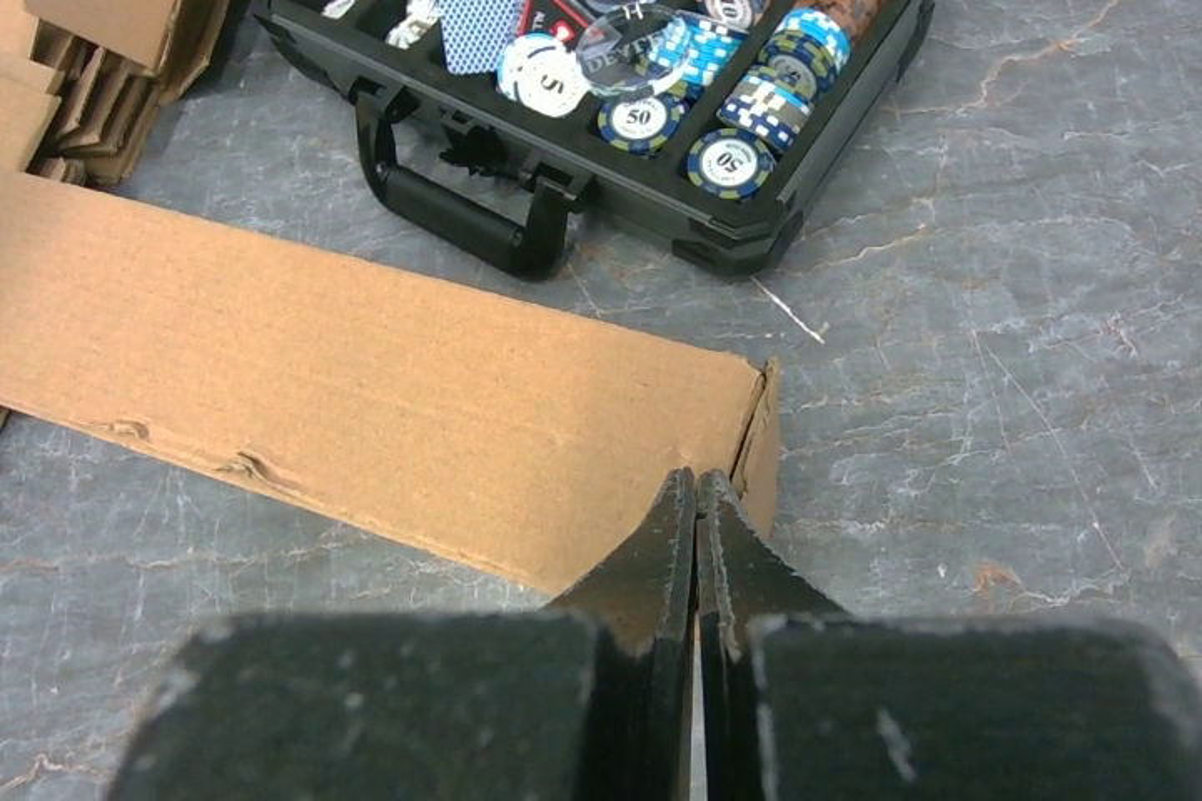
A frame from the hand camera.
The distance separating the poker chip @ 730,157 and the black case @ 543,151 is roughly four inches.
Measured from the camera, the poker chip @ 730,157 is fourteen inches away.
